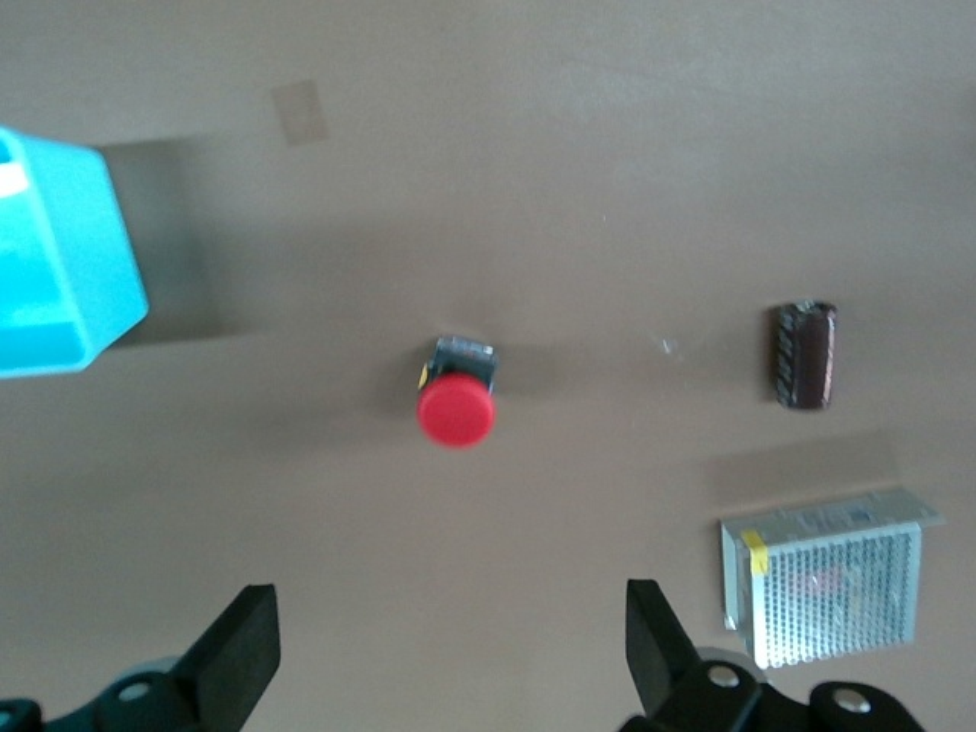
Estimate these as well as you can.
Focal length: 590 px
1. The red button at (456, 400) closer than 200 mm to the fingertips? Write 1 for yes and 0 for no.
1
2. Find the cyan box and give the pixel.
(70, 253)
